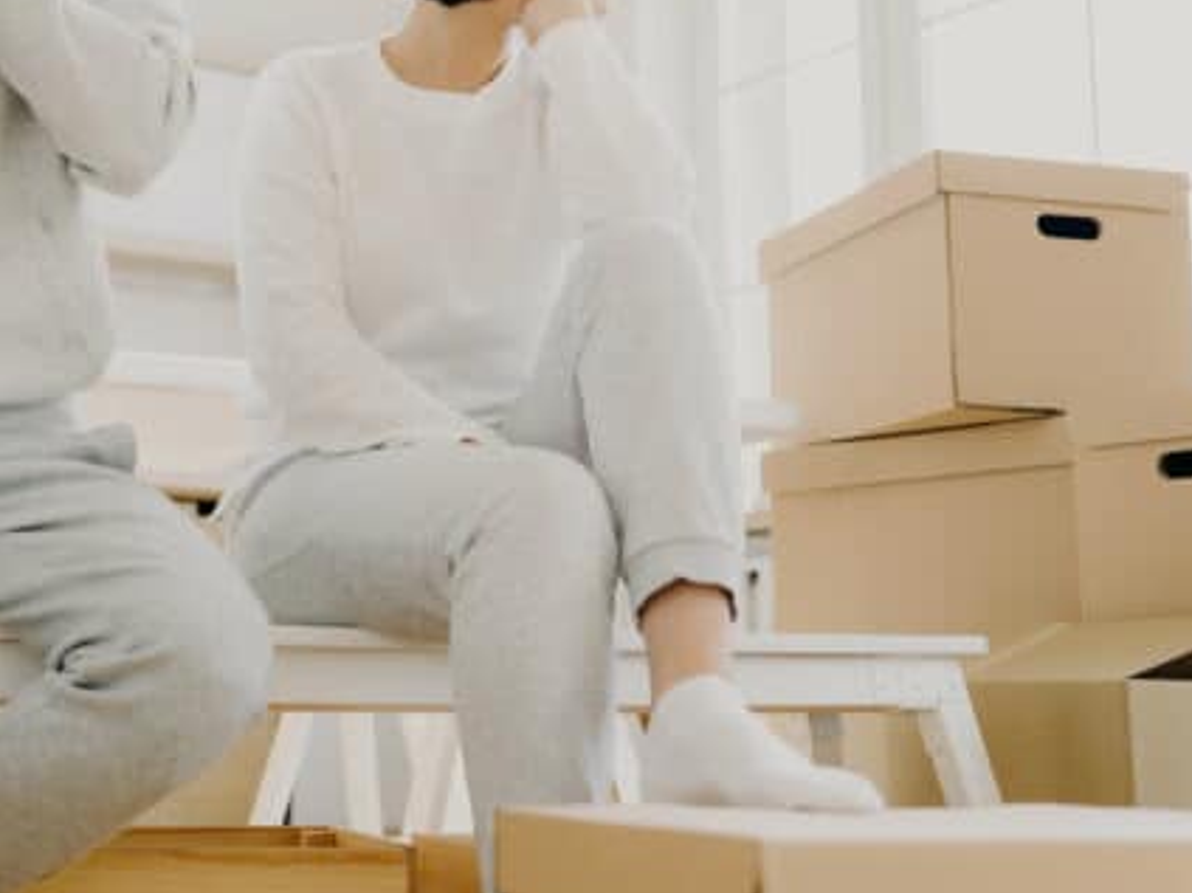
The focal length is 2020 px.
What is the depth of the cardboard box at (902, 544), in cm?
193.2
